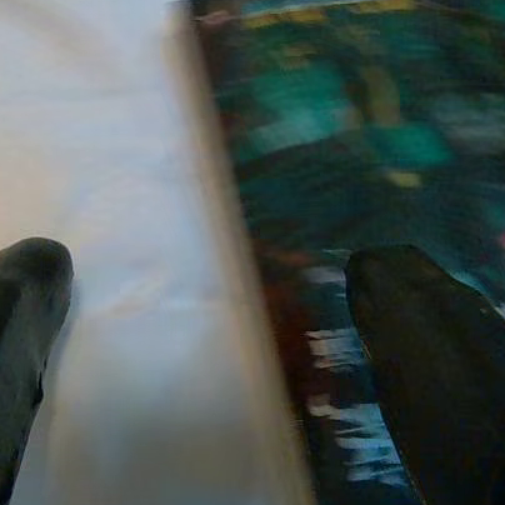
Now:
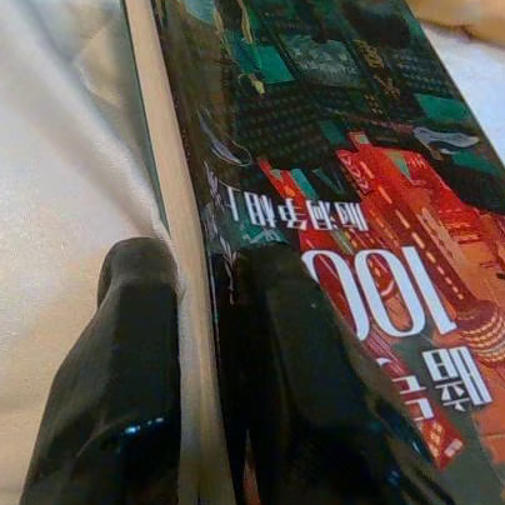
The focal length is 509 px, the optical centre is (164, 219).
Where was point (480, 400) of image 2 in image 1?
out of view
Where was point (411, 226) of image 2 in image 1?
out of view
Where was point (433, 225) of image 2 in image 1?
out of view
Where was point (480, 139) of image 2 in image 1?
out of view
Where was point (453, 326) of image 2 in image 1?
out of view
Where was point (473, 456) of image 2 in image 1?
out of view
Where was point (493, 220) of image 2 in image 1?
out of view
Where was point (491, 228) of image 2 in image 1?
out of view
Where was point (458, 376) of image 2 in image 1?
out of view
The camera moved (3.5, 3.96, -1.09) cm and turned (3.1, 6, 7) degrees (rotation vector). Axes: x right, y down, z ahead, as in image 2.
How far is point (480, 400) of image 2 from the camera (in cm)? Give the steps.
In image 1: out of view, so can't triangulate
Depth ~ 10.8 cm
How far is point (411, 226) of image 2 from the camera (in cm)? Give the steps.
In image 1: out of view, so can't triangulate
Depth ~ 13.1 cm
